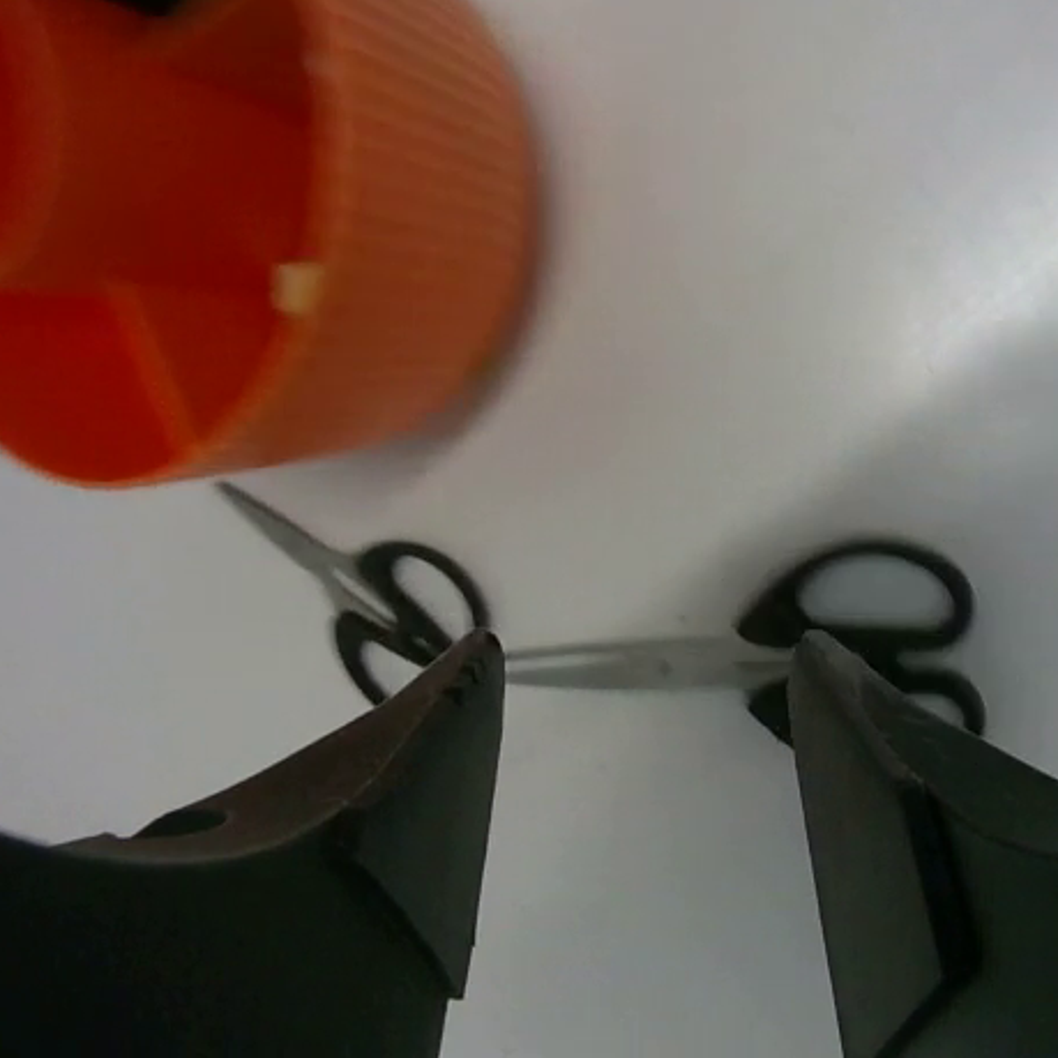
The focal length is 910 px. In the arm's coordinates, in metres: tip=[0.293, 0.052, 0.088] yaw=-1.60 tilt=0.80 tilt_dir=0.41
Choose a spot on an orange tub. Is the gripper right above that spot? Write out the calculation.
Orange tub: at (220, 238)
Spot straight below the gripper: (803, 553)
Error right in the image ≈ -0.117 m
Error up in the image ≈ 0.080 m
Image right, in the arm's axes = (cos(yaw), sin(yaw)) = (cos(-1.60), sin(-1.60)) = (-0.029, -1.000)
Image up, in the arm's axes = (-sin(yaw), cos(yaw)) = (1.000, -0.029)
Move = error right × image right + error up × image up = -0.117 × (-0.029, -1.000) + 0.080 × (1.000, -0.029) = (0.083, 0.115) m
New position = tip + move = (0.293, 0.052) + (0.083, 0.115) = (0.376, 0.167) m
Length of the move = √(0.083² + 0.115²) = 0.142 m
Lined up (within 0.02 m)? 0.142 ≥ 0.02, so no
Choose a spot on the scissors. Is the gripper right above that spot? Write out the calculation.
Scissors: at (379, 614)
Spot straight below the gripper: (803, 553)
Error right in the image ≈ -0.139 m
Error up in the image ≈ -0.027 m
Image right, in the arm's axes = (cos(yaw), sin(yaw)) = (cos(-1.60), sin(-1.60)) = (-0.029, -1.000)
Image up, in the arm's axes = (-sin(yaw), cos(yaw)) = (1.000, -0.029)
Move = error right × image right + error up × image up = -0.139 × (-0.029, -1.000) + (-0.027) × (1.000, -0.029) = (-0.023, 0.140) m
New position = tip + move = (0.293, 0.052) + (-0.023, 0.140) = (0.270, 0.192) m
Length of the move = √((-0.023)² + 0.140²) = 0.142 m
Lined up (within 0.02 m)? 0.142 ≥ 0.02, so no
